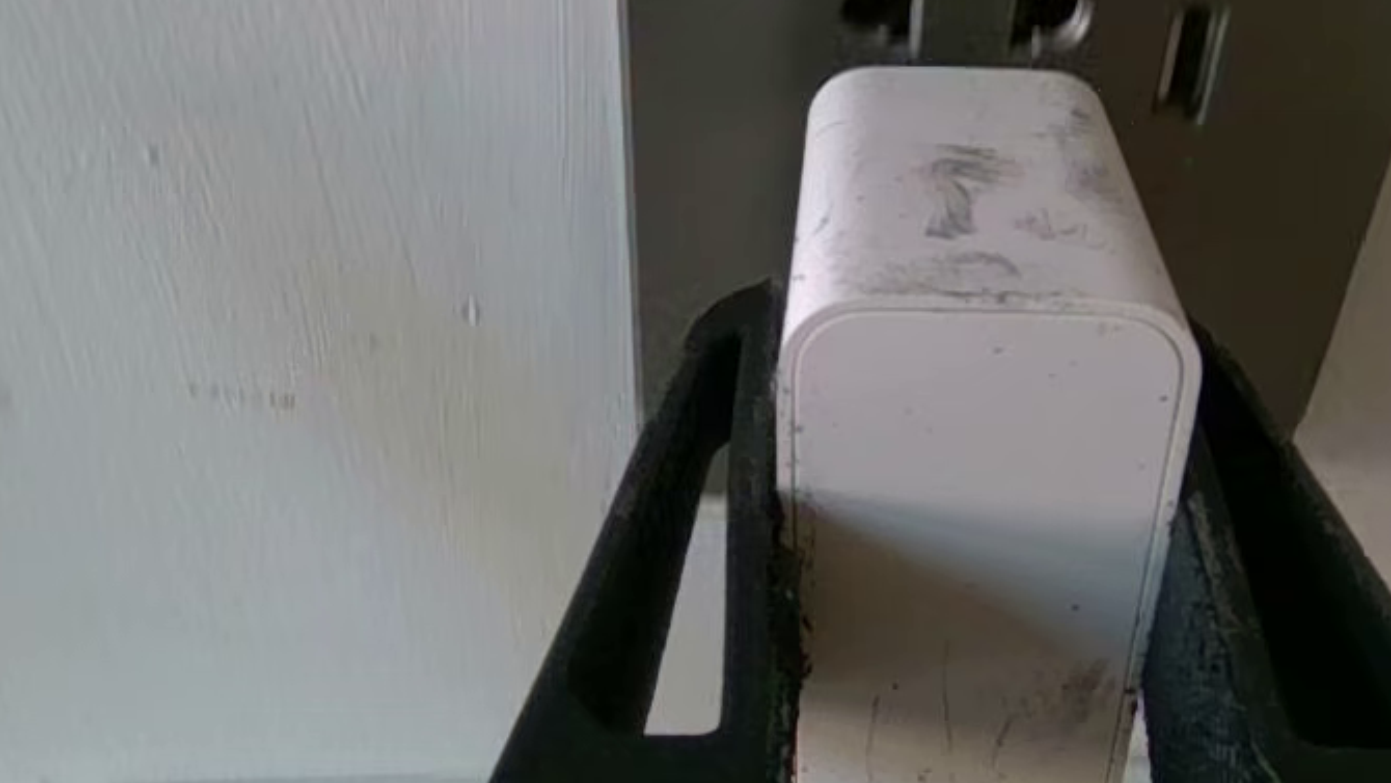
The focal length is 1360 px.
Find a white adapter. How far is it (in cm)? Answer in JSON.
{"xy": [985, 349], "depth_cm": 9.6}
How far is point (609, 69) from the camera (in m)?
0.154
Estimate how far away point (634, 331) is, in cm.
16.6
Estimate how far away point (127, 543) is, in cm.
18.9
